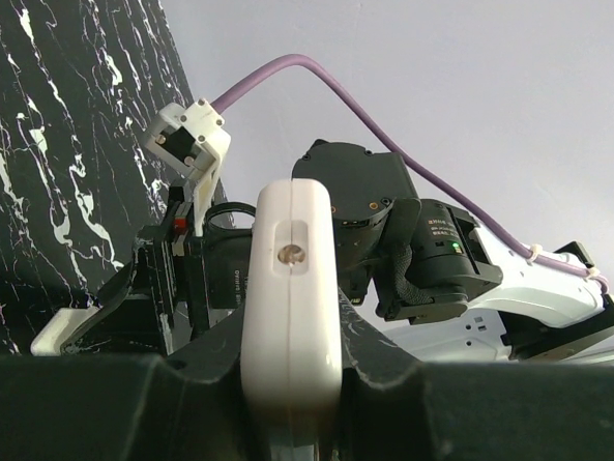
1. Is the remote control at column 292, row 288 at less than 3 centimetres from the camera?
nope
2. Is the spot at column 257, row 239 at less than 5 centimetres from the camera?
nope
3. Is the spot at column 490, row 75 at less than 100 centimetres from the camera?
yep
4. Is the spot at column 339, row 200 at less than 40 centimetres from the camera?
yep
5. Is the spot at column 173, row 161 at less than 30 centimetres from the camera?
yep
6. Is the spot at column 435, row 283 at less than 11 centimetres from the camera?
nope
